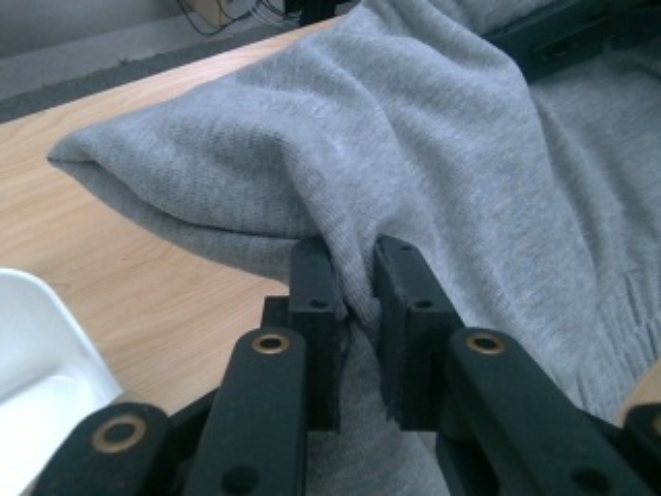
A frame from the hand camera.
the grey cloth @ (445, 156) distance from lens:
133 millimetres
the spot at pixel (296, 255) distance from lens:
96 millimetres
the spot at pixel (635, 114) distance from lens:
184 millimetres
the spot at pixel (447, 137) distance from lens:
135 millimetres
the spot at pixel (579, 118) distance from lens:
182 millimetres
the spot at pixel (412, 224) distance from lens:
120 millimetres
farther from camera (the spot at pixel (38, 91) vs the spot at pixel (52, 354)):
the spot at pixel (38, 91)
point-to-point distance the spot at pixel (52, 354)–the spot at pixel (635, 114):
309 millimetres
